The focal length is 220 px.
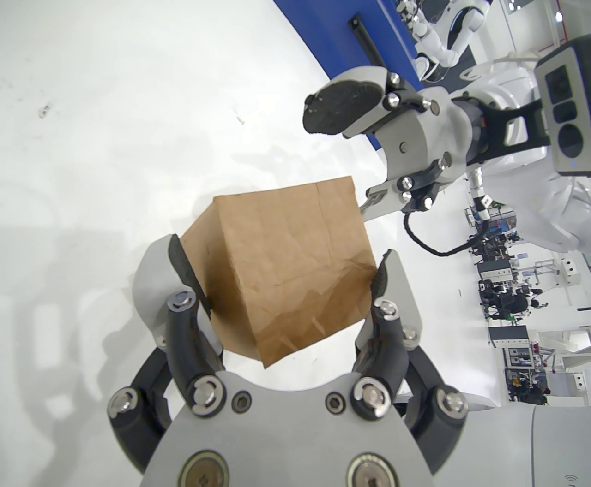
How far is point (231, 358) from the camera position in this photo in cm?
16.8

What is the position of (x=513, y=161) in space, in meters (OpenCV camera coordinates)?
(0.236, -0.092, 0.213)

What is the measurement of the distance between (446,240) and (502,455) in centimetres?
459.2

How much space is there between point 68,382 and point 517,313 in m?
7.771

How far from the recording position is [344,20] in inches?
15.73

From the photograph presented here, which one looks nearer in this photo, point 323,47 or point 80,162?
point 80,162

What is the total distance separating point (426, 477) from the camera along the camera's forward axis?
0.043 meters

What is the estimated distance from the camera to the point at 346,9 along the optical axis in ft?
1.273

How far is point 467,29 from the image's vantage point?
1.360 metres

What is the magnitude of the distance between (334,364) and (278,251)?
20.0 centimetres

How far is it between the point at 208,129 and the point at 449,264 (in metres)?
4.999

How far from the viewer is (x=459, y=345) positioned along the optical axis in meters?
3.371

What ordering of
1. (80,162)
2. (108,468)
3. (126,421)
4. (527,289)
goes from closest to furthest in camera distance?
(126,421)
(108,468)
(80,162)
(527,289)

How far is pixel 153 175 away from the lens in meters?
0.161

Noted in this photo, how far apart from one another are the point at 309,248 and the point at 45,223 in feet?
0.479

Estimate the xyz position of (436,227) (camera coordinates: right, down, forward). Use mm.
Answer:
(2569, -364, 3731)

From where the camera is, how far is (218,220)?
3.85 inches

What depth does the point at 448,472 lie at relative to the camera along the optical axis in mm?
287

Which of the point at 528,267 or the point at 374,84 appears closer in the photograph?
the point at 374,84

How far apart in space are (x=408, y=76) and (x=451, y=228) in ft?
17.184

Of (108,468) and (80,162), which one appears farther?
(80,162)

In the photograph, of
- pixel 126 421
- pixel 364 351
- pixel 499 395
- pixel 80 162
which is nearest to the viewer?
pixel 126 421

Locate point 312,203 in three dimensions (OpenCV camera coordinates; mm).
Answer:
(13, -24, 115)
